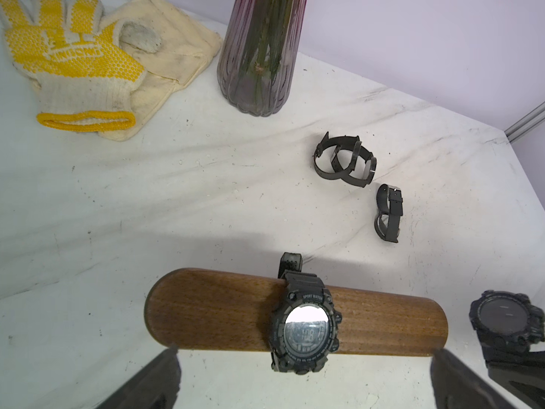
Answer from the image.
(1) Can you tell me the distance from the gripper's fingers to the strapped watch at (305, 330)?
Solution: 0.080 m
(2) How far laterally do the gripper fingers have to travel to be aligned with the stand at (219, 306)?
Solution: 0.060 m left
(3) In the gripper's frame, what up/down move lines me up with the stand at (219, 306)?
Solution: 0.037 m down
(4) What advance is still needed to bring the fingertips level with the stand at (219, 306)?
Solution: 0.065 m
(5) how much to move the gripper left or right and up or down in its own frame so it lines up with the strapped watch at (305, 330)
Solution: 0.002 m left, 0.052 m down
